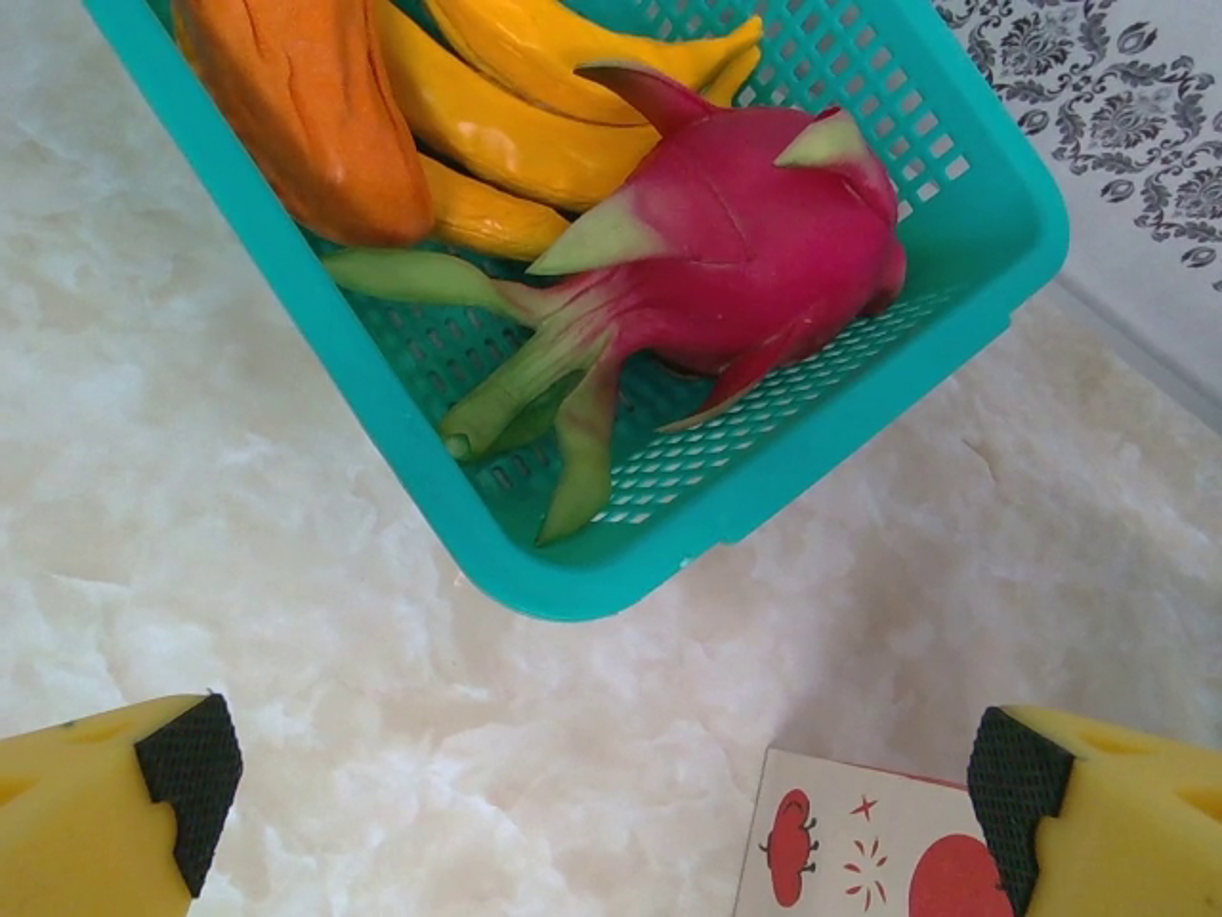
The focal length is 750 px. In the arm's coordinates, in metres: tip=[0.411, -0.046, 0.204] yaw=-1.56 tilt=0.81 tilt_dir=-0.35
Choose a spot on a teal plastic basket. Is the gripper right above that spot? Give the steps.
Teal plastic basket: pixel (594, 598)
Where the gripper would land: (413, 705)
Error right in the picture ~ 0.028 m
Error up in the picture ~ 0.028 m
Picture right, in the arm's axes = (cos(yaw), sin(yaw)) = (cos(-1.56), sin(-1.56)) = (0.011, -1.000)
Picture up, in the arm's axes = (-sin(yaw), cos(yaw)) = (1.000, 0.011)
Move = error right * picture right + error up * picture up = 0.028 * (0.011, -1.000) + 0.028 * (1.000, 0.011) = (0.028, -0.028) m
Goal = tip + move = (0.411, -0.046) + (0.028, -0.028) = (0.439, -0.074) m
Distance to move = sqrt(0.028**2 + (-0.028)**2) = 0.040 m
Lined up (within 0.02 m)? 0.040 >= 0.02, so no
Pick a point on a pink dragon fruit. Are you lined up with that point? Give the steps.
Pink dragon fruit: pixel (745, 230)
Where the gripper would land: (413, 705)
Error right in the picture ~ 0.080 m
Error up in the picture ~ 0.146 m
Picture right, in the arm's axes = (cos(yaw), sin(yaw)) = (cos(-1.56), sin(-1.56)) = (0.011, -1.000)
Picture up, in the arm's axes = (-sin(yaw), cos(yaw)) = (1.000, 0.011)
Move = error right * picture right + error up * picture up = 0.080 * (0.011, -1.000) + 0.146 * (1.000, 0.011) = (0.147, -0.078) m
Goal = tip + move = (0.411, -0.046) + (0.147, -0.078) = (0.558, -0.124) m
Distance to move = sqrt(0.147**2 + (-0.078)**2) = 0.166 m
Lined up (within 0.02 m)? 0.166 >= 0.02, so no
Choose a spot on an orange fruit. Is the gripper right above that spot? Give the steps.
Orange fruit: pixel (316, 106)
Where the gripper would land: (413, 705)
Error right in the picture ~ -0.052 m
Error up in the picture ~ 0.172 m
Picture right, in the arm's axes = (cos(yaw), sin(yaw)) = (cos(-1.56), sin(-1.56)) = (0.011, -1.000)
Picture up, in the arm's axes = (-sin(yaw), cos(yaw)) = (1.000, 0.011)
Move = error right * picture right + error up * picture up = -0.052 * (0.011, -1.000) + 0.172 * (1.000, 0.011) = (0.171, 0.054) m
Goal = tip + move = (0.411, -0.046) + (0.171, 0.054) = (0.582, 0.008) m
Distance to move = sqrt(0.171**2 + 0.054**2) = 0.179 m
Lined up (within 0.02 m)? 0.179 >= 0.02, so no
